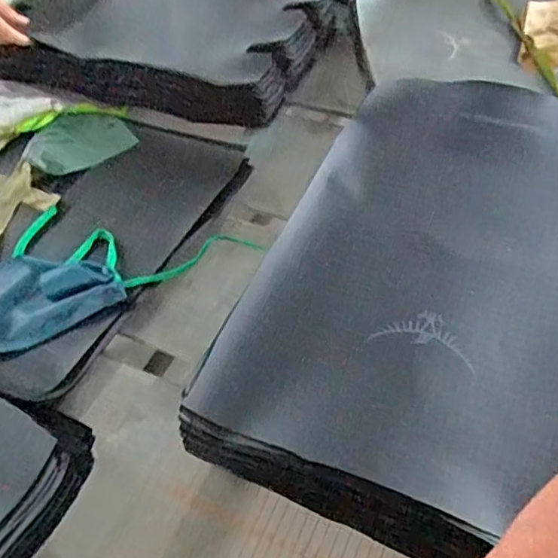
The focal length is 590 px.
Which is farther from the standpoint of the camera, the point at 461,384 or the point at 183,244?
the point at 183,244

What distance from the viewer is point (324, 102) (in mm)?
867

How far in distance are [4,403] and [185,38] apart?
0.63m

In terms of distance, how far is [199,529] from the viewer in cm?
50.5

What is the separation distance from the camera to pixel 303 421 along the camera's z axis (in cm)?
44.6

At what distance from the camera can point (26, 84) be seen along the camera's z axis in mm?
938

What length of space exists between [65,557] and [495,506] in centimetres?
34.9

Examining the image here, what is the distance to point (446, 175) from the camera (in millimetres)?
610

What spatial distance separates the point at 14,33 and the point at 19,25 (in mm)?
18

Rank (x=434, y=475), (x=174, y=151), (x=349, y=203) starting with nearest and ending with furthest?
(x=434, y=475) → (x=349, y=203) → (x=174, y=151)

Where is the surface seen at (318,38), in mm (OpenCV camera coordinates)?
(63, -382, 923)

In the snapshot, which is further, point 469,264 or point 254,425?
point 469,264

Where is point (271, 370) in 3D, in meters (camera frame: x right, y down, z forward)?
(-0.006, 0.075, 0.482)

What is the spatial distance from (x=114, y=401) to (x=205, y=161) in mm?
358

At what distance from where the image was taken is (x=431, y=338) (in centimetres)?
48.1

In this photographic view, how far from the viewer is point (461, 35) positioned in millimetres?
844

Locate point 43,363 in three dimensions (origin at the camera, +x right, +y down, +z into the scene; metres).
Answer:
(-0.237, 0.085, 0.602)

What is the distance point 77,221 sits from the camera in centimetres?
75.9

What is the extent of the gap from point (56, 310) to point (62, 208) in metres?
0.19

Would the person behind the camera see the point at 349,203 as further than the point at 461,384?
Yes

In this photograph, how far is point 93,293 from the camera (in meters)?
0.65

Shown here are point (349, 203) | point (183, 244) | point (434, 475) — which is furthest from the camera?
point (183, 244)

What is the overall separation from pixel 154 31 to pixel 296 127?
303mm
